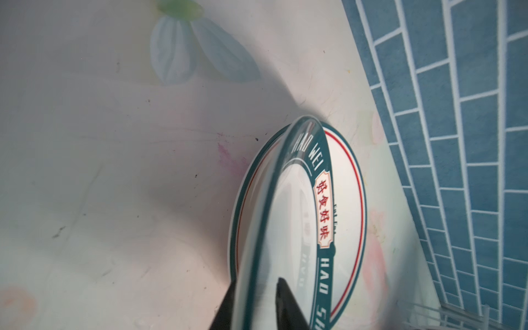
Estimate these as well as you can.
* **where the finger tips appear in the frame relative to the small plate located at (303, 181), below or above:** Below
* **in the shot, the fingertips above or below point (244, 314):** Above
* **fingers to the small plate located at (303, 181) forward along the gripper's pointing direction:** 87 millimeters
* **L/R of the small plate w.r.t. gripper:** Right
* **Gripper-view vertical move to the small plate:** Up
